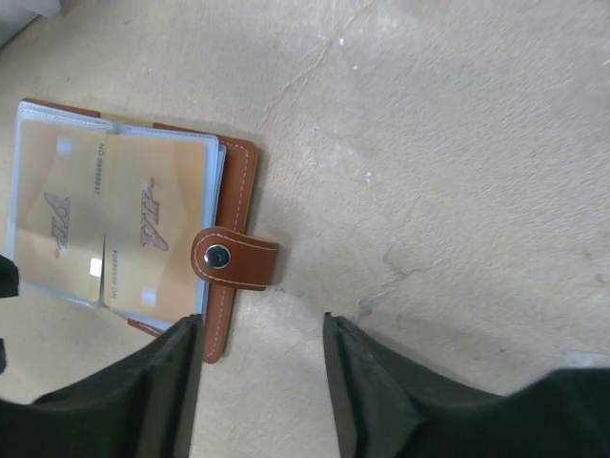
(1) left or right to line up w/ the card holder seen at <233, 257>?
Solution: left
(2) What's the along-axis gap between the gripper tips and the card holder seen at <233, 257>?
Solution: around 20 mm
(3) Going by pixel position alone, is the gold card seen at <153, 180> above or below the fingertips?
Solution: above
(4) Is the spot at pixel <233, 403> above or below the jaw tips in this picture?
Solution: below
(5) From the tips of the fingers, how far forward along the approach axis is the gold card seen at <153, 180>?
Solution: around 66 mm
